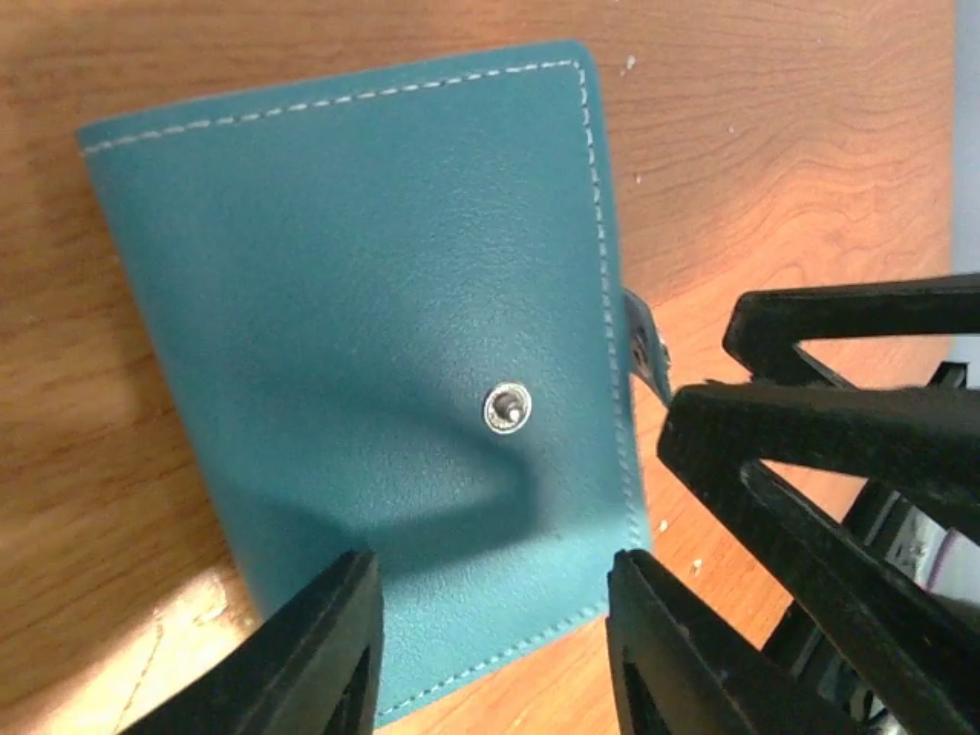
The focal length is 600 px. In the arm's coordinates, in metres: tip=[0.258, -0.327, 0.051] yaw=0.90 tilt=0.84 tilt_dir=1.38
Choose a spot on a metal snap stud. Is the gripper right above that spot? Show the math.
Metal snap stud: pixel (507, 409)
Where the gripper would land: (454, 571)
Gap right in the picture: about 0.006 m
Gap up in the picture: about 0.028 m
Picture right, in the arm's axes = (cos(yaw), sin(yaw)) = (cos(0.90), sin(0.90)) = (0.622, 0.783)
Picture up, in the arm's axes = (-sin(yaw), cos(yaw)) = (-0.783, 0.622)
Move = gap right * picture right + gap up * picture up = 0.006 * (0.622, 0.783) + 0.028 * (-0.783, 0.622) = (-0.018, 0.022) m
Goal = tip + move = (0.258, -0.327) + (-0.018, 0.022) = (0.240, -0.305) m
Length of the move = sqrt((-0.018)^2 + 0.022^2) = 0.028 m
Lined up (within 0.02 m)? 0.028 >= 0.02, so no
